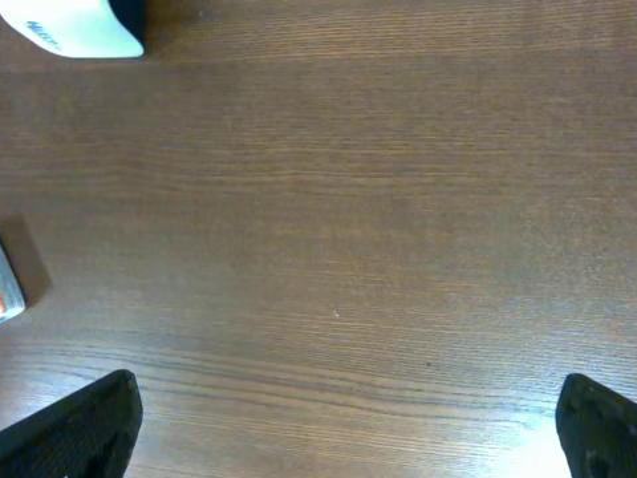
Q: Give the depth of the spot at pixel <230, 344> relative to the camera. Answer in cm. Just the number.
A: 35.7
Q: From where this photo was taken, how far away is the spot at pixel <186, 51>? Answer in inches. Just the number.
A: 14.1
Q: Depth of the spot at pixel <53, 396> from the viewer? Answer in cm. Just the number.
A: 39.4
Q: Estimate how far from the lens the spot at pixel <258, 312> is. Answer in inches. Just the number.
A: 13.8
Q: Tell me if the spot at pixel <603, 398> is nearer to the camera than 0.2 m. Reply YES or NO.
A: YES
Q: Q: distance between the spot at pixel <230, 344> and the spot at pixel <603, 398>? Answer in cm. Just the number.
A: 31.2
